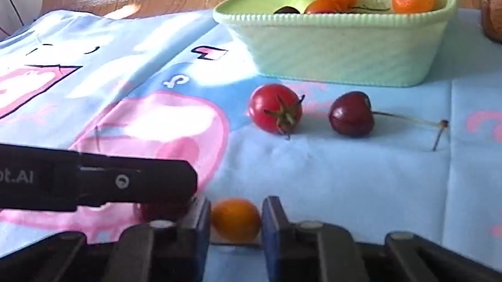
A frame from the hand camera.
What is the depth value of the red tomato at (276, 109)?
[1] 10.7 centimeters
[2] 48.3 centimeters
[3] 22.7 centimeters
3
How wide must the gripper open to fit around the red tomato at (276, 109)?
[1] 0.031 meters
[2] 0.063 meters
1
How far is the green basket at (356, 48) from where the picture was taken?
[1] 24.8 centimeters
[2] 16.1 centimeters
1
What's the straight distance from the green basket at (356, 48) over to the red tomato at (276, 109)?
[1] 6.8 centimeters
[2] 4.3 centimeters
1
